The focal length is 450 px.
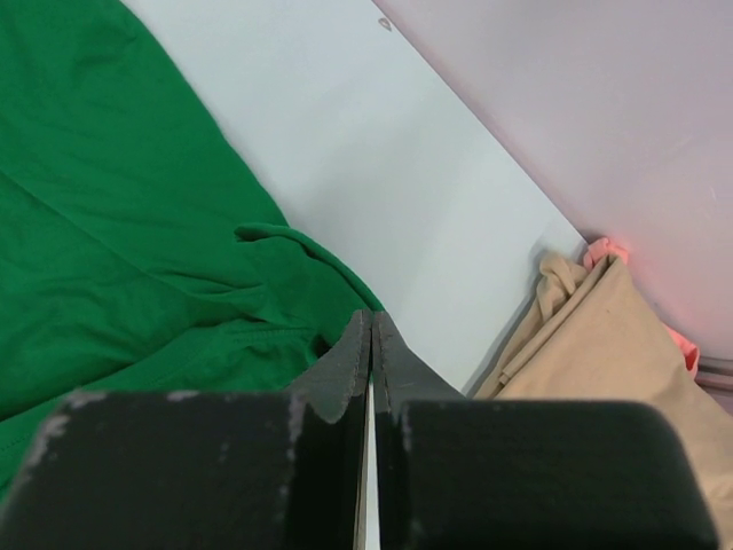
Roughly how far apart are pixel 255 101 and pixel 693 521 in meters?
0.37

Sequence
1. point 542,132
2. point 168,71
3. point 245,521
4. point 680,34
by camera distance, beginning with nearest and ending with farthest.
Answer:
point 245,521, point 680,34, point 168,71, point 542,132

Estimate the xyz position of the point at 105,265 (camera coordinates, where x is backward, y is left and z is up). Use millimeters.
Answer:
(-303, 181, 9)

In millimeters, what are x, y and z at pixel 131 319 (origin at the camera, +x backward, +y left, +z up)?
(-307, 166, -28)

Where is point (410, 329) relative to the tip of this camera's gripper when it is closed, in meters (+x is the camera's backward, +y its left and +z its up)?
(-0.237, -0.035, -0.027)

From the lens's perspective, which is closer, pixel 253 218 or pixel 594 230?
pixel 253 218

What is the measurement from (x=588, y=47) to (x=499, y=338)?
0.24 metres

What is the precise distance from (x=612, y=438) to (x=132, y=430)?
0.116 ft

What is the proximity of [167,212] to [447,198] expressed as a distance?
0.761ft

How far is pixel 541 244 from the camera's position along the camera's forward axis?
17.36 inches

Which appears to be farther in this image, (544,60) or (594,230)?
(594,230)

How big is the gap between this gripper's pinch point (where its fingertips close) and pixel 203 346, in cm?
20.3

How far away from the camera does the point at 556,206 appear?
17.87 inches

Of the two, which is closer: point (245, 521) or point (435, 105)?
point (245, 521)

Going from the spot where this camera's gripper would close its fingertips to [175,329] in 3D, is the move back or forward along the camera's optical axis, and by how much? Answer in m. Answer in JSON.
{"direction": "forward", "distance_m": 0.167}

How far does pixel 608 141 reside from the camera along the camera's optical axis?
36.0 centimetres

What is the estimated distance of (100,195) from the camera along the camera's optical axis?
0.30 m

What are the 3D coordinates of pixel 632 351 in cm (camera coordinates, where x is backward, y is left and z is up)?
(-40.1, -23.6, -6.6)

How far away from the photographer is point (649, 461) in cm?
3.1

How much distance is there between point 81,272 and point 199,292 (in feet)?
0.25

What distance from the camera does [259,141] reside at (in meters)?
0.35

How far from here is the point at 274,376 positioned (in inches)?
13.03

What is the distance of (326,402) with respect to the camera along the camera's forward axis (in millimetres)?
73

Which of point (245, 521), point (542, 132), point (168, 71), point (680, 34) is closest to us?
point (245, 521)

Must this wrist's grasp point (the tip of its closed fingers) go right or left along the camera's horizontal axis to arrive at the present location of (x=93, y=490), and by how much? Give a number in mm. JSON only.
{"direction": "left", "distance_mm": 18}

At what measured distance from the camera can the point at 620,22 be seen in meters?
0.28

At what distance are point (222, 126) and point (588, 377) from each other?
0.36 m
